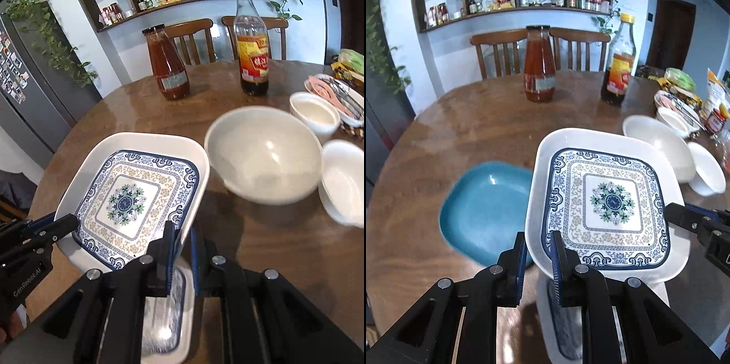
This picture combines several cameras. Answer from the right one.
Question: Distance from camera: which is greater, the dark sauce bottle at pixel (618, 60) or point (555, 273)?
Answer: the dark sauce bottle at pixel (618, 60)

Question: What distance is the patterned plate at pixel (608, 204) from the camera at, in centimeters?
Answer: 14.7 cm

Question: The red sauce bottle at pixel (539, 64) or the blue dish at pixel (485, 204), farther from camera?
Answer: the red sauce bottle

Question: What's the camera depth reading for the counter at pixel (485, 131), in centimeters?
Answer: 31.2 cm

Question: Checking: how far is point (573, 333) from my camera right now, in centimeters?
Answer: 13.1 cm

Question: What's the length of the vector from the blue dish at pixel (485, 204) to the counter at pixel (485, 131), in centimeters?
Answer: 16.6 cm

